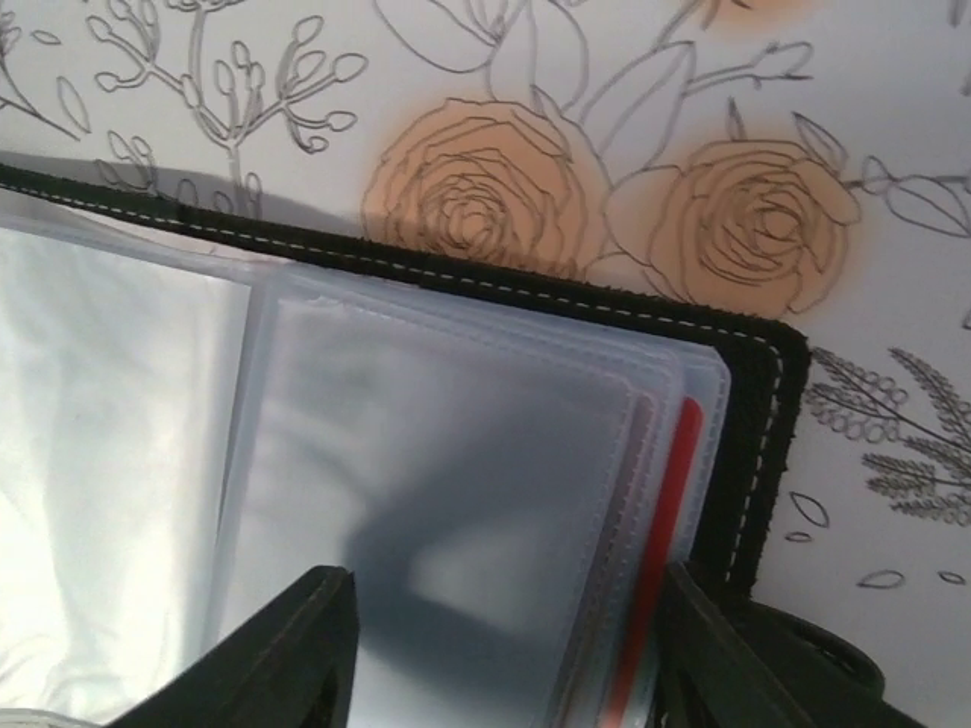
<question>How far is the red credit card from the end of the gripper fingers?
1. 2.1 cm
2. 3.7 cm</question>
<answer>2</answer>
